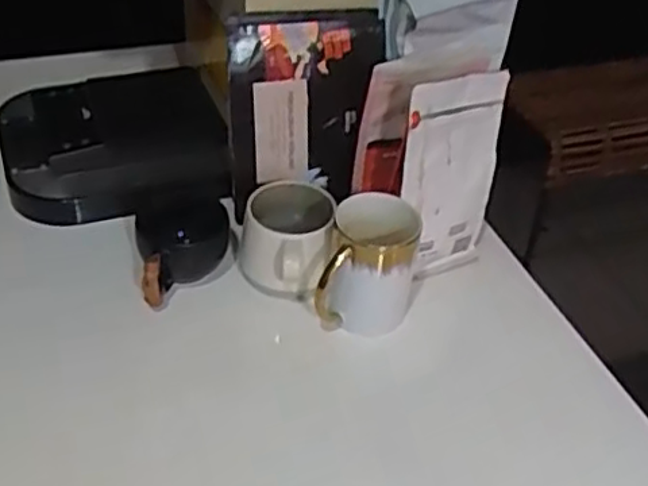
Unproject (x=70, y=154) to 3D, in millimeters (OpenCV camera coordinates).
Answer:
(-236, -83, 734)

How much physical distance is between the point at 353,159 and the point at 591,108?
1272 millimetres

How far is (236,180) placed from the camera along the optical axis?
0.733 meters

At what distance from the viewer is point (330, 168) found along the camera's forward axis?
0.724m

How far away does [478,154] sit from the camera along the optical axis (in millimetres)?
663

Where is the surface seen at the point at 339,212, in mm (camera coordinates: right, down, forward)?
(12, -24, 634)

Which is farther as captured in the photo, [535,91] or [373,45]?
[535,91]

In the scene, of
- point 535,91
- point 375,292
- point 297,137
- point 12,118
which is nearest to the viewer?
point 375,292

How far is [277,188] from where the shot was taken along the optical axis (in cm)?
69.2

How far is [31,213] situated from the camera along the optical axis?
2.364ft

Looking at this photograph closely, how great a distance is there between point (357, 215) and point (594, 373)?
0.236 meters

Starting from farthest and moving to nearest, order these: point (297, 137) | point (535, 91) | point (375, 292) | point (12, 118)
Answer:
point (535, 91), point (12, 118), point (297, 137), point (375, 292)

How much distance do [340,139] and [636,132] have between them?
3.996 feet

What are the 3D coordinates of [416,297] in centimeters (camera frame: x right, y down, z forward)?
(8.1, 4.8, 69.3)

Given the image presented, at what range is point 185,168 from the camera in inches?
29.95

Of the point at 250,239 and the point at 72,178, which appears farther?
the point at 72,178

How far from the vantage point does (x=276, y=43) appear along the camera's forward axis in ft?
2.180

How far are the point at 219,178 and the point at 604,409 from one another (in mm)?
394

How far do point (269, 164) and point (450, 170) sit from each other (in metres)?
0.164

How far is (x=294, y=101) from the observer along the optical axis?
2.280 feet

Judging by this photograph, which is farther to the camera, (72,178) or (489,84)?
(72,178)

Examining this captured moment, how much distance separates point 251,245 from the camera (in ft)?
2.195

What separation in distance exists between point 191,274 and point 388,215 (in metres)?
0.176
